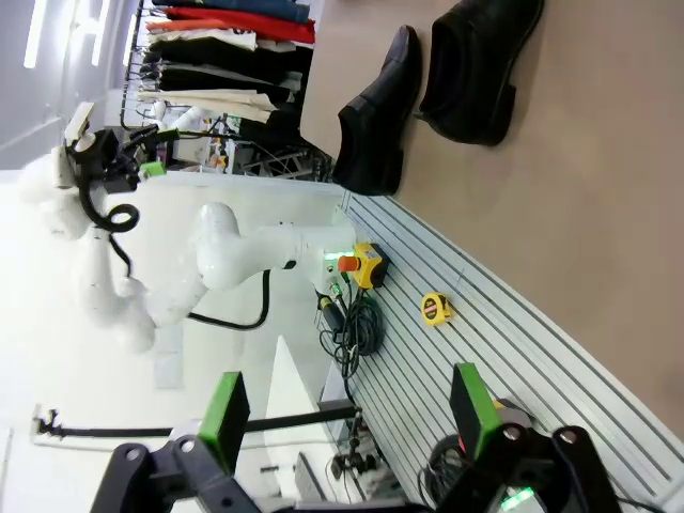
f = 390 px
**Question:** What's the straight distance from the surface at (67,486) over to the yellow tape measure at (435,310)? I need it in mm. Just the number.
**Answer:** 2783

**Question:** Can you tell me whether the surface at (499,188) or the yellow tape measure at (435,310) is closer to the camera?
**Answer:** surface at (499,188)

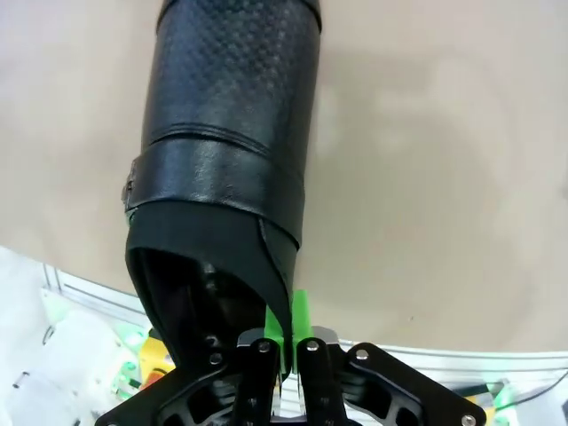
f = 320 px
**Question:** What's the straight distance from the surface at (122,133) over to the black shoe at (226,160)? I need it in mm. Just the number.
**Answer:** 134

**Question:** Can you tell me whether the black shoe at (226,160) or the surface at (122,133) is closer to the camera?
**Answer:** black shoe at (226,160)

